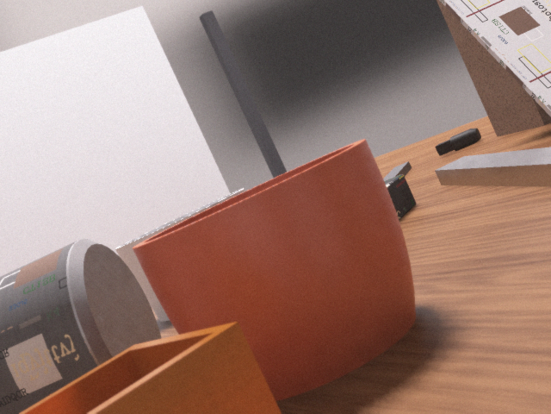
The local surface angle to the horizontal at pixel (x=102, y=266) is 90 degrees.
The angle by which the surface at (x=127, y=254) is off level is 84 degrees.
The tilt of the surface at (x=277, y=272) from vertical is 3 degrees.
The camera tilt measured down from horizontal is 3 degrees.
